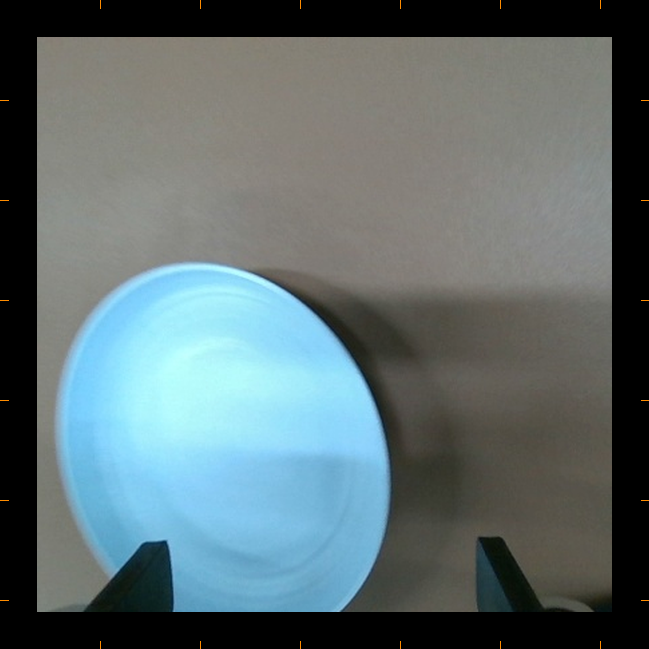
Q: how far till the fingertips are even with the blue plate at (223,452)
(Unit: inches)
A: 5.0 inches
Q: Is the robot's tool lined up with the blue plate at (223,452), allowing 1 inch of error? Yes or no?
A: No
